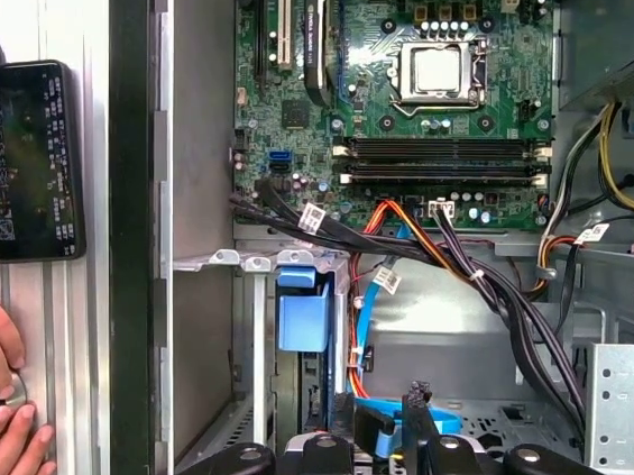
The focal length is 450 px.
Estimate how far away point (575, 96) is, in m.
0.32
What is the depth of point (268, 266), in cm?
20.8
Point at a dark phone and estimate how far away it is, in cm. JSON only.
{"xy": [39, 226], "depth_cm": 37.0}
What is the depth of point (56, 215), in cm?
36.9
